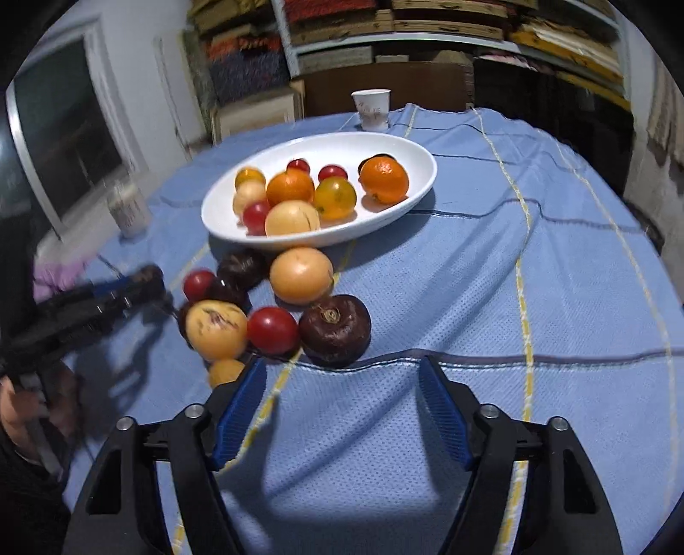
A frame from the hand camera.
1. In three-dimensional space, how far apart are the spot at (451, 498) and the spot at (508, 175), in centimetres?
35.0 centimetres.
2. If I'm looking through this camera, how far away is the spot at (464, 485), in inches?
3.5 inches.
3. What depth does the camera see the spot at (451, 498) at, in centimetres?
8.7 centimetres.
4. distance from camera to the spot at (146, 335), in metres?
0.186 metres.
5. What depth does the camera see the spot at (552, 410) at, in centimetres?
10.1 centimetres.
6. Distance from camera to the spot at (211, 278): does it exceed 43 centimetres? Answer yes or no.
No.
